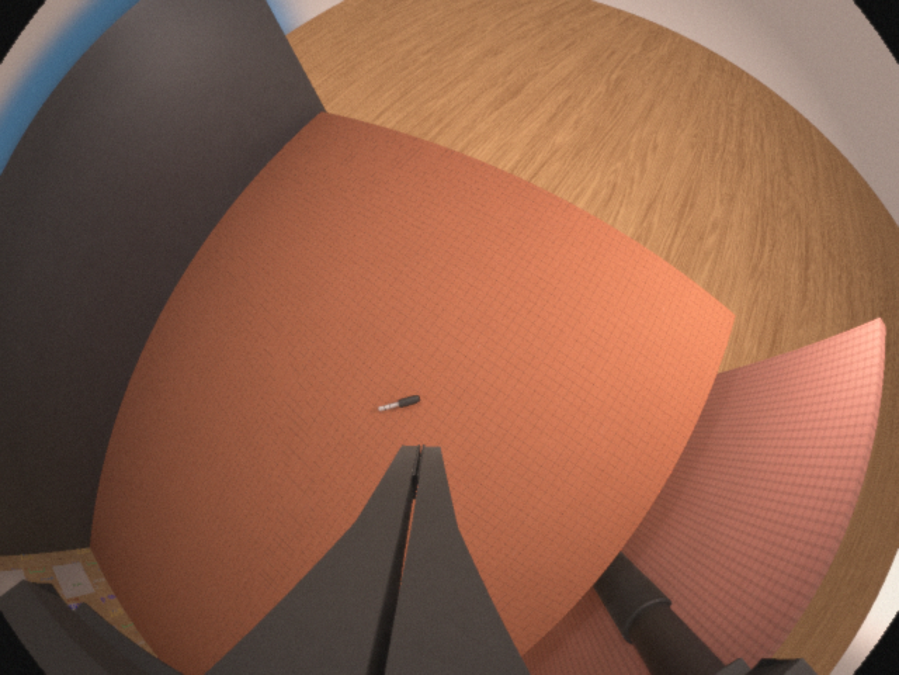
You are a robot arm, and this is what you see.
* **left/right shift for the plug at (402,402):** 5 centimetres left.
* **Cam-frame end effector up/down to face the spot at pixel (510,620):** Down.
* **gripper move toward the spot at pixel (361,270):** 12 centimetres left, 12 centimetres up, 37 centimetres forward.
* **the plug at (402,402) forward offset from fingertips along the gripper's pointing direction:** 28 centimetres.
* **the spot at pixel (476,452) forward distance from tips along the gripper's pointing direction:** 26 centimetres.
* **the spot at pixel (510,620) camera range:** 33 centimetres.
